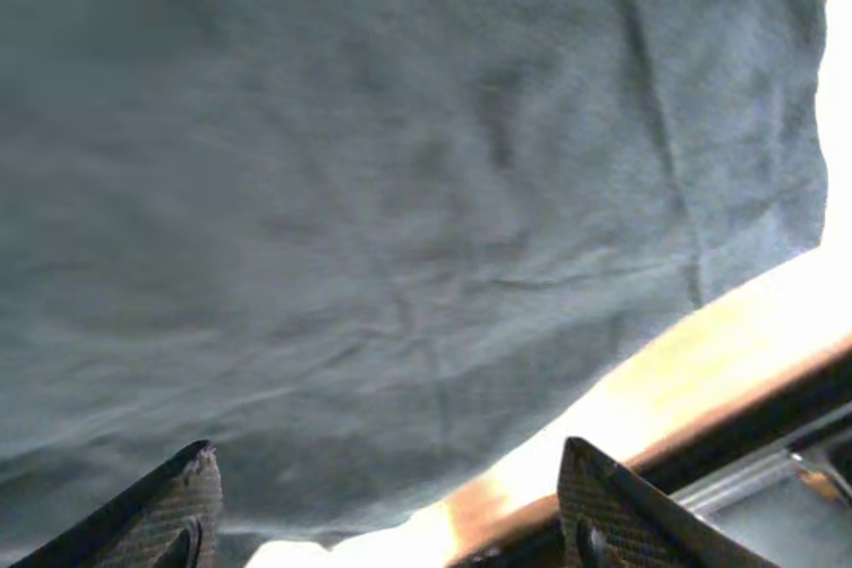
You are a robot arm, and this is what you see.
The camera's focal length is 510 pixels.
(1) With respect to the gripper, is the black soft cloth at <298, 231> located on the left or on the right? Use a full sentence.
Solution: From the hand's current position, the black soft cloth at <298, 231> is to the left.
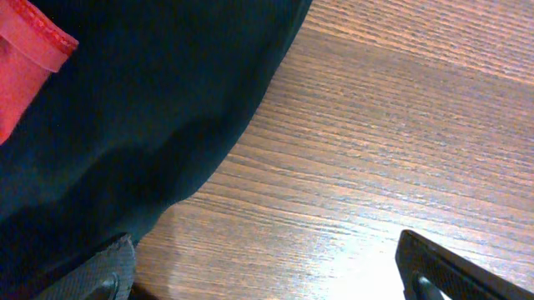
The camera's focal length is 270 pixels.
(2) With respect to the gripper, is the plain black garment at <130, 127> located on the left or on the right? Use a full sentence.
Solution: From the hand's current position, the plain black garment at <130, 127> is to the left.
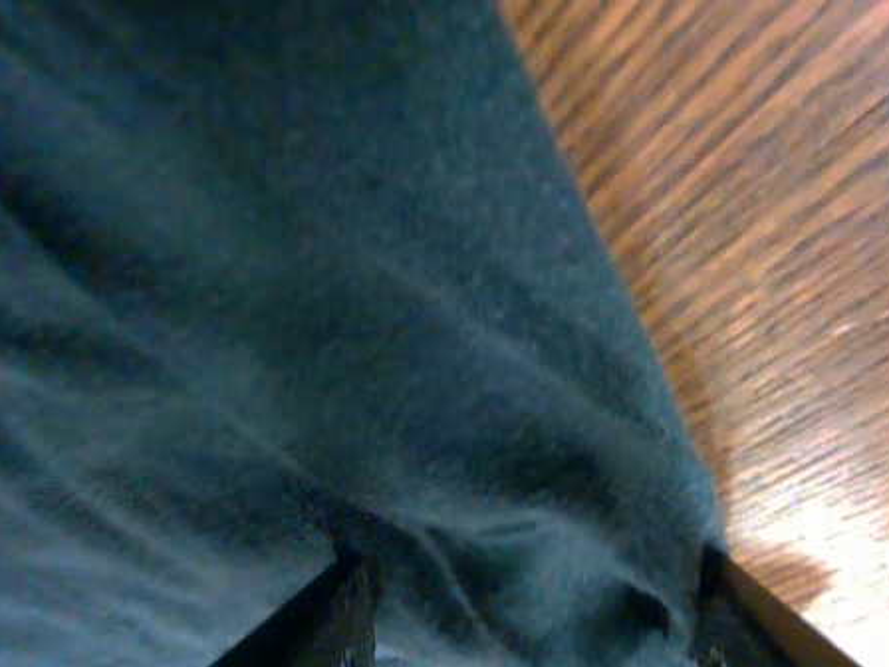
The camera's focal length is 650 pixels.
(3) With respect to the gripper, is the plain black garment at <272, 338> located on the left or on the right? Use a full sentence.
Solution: From the hand's current position, the plain black garment at <272, 338> is to the left.
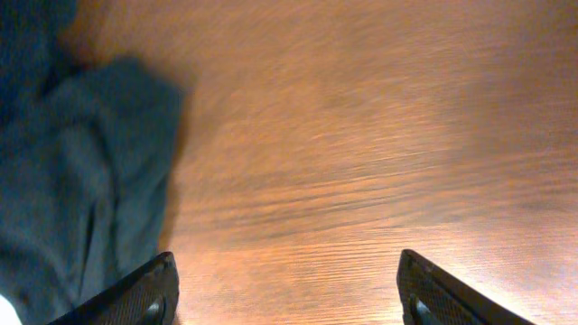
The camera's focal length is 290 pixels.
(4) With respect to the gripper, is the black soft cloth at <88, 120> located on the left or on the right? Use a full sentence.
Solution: From the hand's current position, the black soft cloth at <88, 120> is to the left.
